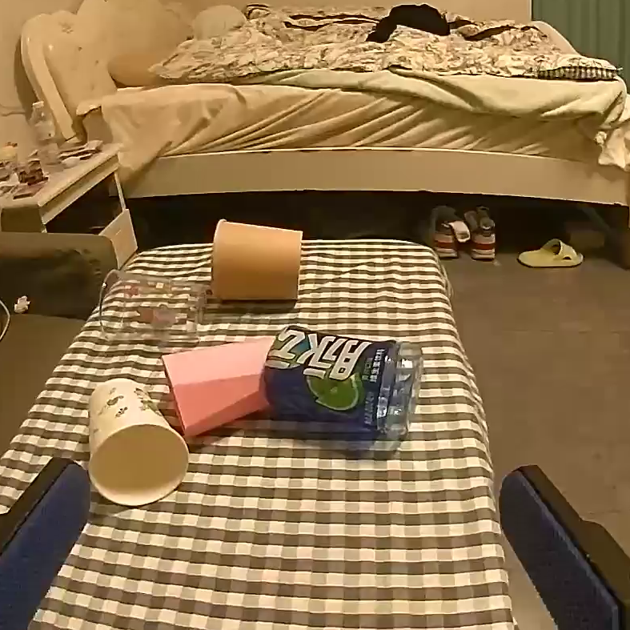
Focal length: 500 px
**Considering the gripper fingers open to 5 centimetres, is the pink box at pixel (214, 383) narrow enough to fit between them?**
nope

**How far should the white paper cup at pixel (138, 458) move left/right, up/down and forward/back, in the camera's frame, to reach where the pink box at pixel (214, 383) is? (in cm)**
right 4.7, up 4.8, forward 4.4

